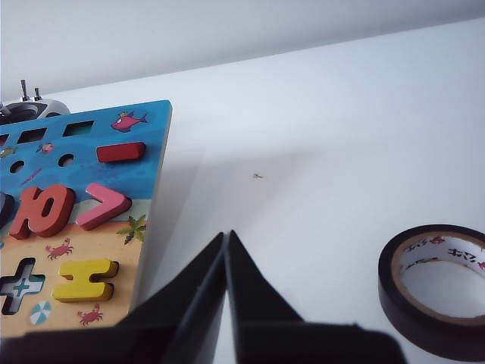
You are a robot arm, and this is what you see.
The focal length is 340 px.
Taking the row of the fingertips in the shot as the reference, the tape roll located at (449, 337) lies below it.
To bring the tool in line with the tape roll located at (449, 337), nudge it right.
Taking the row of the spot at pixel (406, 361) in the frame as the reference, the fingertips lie above it.
